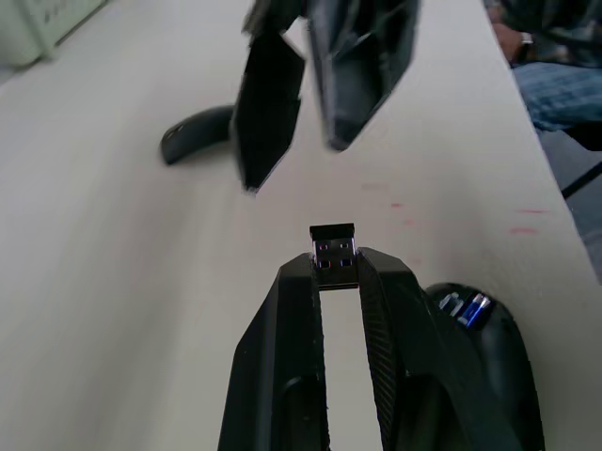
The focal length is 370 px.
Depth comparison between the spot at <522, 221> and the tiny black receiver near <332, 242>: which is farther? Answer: That would be the spot at <522, 221>.
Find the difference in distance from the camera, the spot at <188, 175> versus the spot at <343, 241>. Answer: by 24 centimeters
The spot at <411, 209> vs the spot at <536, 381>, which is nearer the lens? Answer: The spot at <536, 381>, I think.
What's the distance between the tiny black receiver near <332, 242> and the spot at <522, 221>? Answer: Somewhere around 24 centimeters.
